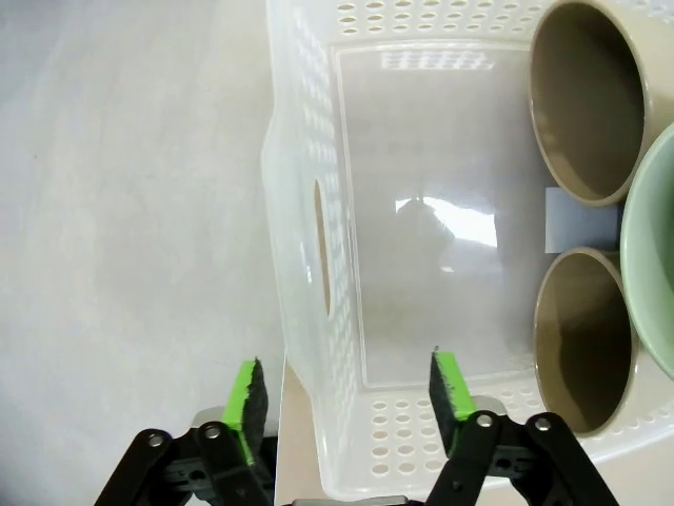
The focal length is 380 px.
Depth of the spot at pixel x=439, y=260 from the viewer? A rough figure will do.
About 9in from the camera.
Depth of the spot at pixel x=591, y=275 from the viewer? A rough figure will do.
About 7in from the camera.
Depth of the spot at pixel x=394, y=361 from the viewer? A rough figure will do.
About 9in from the camera.
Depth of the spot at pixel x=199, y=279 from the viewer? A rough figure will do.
About 14in from the camera.
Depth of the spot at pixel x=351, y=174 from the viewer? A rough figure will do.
About 8in from the camera.
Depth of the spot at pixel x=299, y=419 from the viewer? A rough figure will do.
About 9in from the camera.
